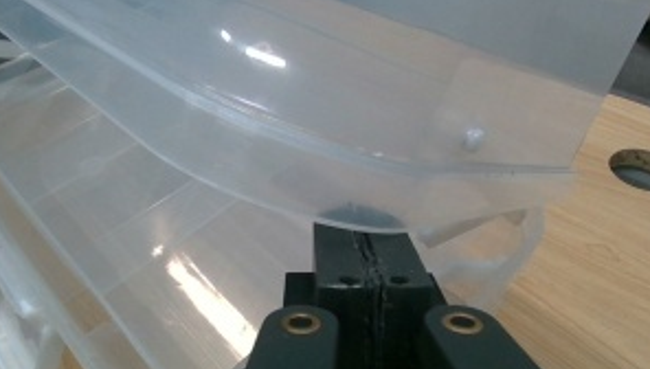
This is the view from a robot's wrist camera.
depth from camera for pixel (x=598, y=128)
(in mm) ~413 mm
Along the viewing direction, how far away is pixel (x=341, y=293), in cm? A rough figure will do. ~9 cm
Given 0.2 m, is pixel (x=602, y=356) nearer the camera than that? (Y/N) N
